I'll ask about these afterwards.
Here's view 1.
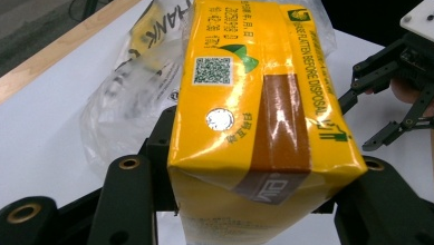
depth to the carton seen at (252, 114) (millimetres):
65
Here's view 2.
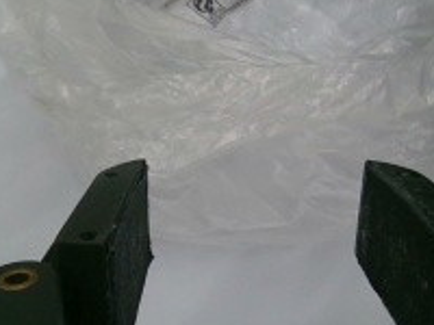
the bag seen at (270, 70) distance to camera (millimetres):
199
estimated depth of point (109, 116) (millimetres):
175
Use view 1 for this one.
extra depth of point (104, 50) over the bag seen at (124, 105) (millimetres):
82
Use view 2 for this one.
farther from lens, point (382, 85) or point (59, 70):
point (382, 85)
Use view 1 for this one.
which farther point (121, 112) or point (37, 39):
point (37, 39)
